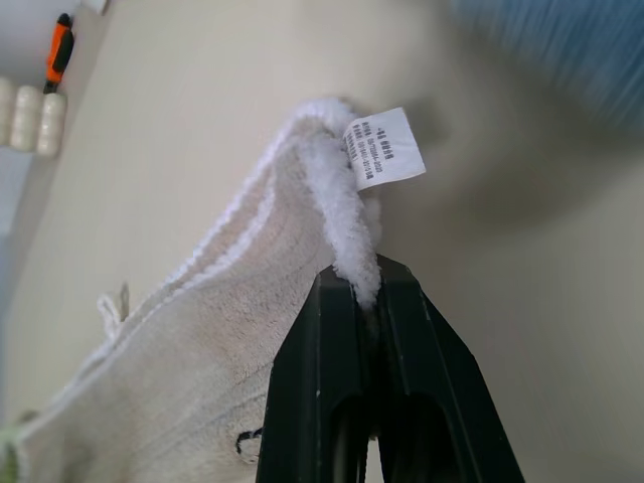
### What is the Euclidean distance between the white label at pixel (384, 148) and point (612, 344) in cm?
6.3 cm

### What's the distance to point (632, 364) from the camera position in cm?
7.9 cm

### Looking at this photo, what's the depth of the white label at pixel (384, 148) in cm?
9.2 cm

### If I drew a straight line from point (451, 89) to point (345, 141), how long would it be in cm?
3.5 cm

